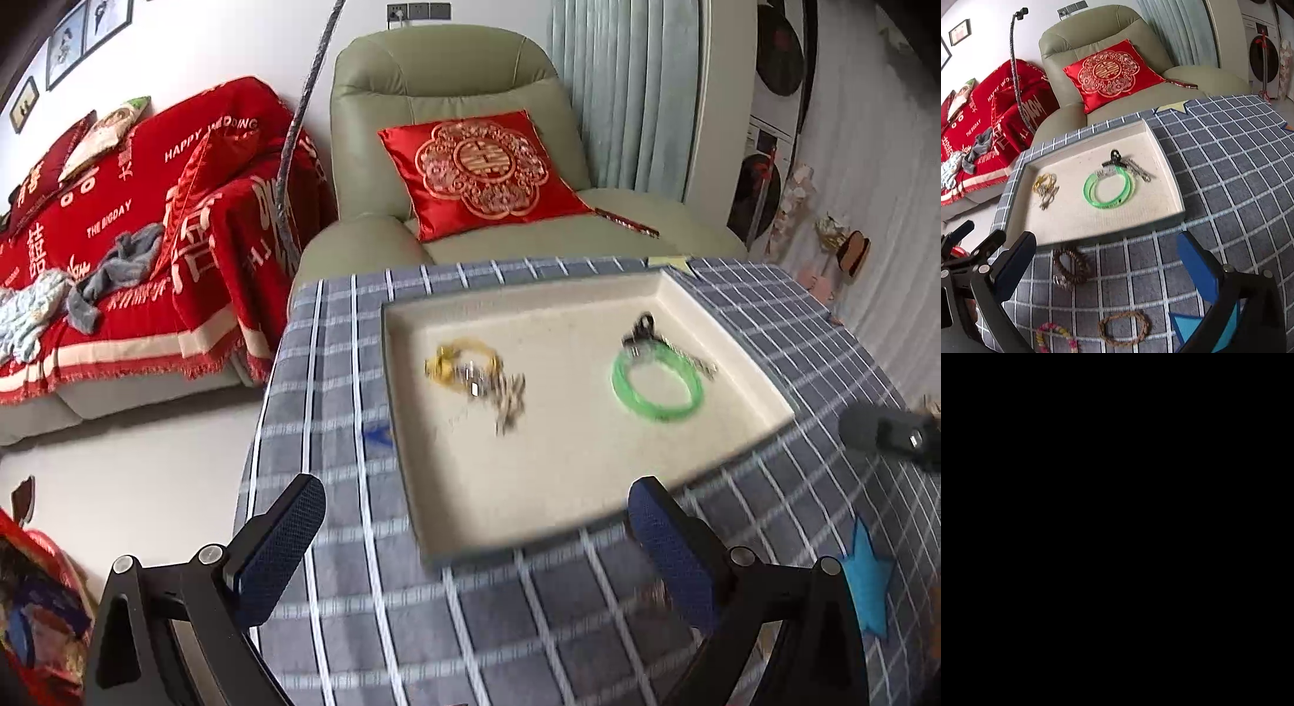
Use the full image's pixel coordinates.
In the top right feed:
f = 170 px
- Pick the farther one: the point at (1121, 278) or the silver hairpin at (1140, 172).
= silver hairpin at (1140, 172)
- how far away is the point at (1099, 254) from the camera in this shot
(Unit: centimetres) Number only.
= 20.6
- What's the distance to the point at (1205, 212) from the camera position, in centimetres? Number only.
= 19.7
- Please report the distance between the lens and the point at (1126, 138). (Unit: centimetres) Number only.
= 33.9
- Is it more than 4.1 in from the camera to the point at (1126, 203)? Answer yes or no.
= yes
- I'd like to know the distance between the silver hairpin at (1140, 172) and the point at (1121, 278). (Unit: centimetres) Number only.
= 15.8
